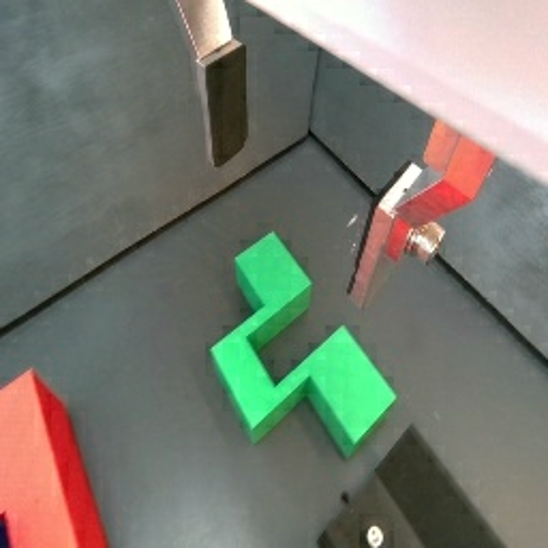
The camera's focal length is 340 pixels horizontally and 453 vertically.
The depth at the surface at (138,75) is 0.345 m.
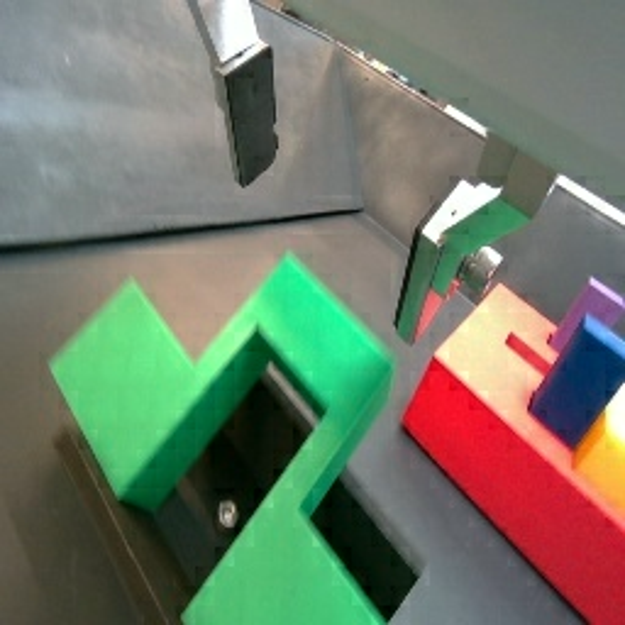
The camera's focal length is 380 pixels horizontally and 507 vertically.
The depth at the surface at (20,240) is 0.242 m.
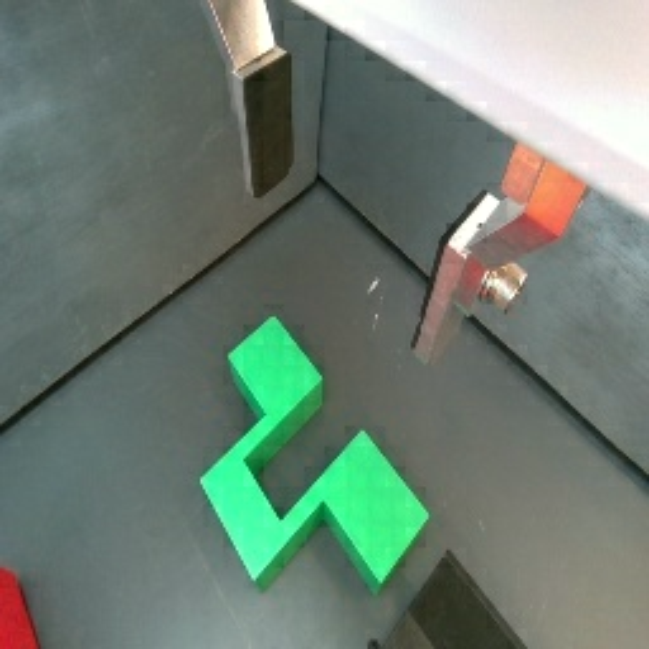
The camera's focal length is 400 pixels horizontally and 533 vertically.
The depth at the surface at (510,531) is 0.270 m.
